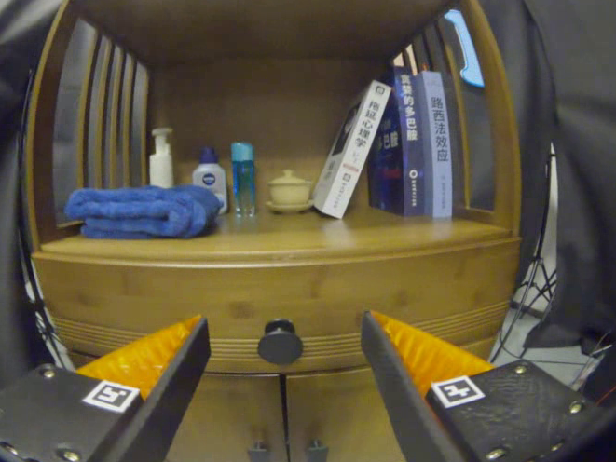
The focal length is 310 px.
Q1. I'd like the distance from the camera to the spot at pixel <295, 86>.
A1. 0.574 metres

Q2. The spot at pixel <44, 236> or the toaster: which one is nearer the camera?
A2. toaster not found

Q3. Locate the white pump bottle and estimate the distance from the camera (m).
A3. <161, 158>, 0.491 metres

Q4. How far are the spot at pixel <297, 393> and the spot at pixel <207, 251> from each other?
A4. 0.200 metres

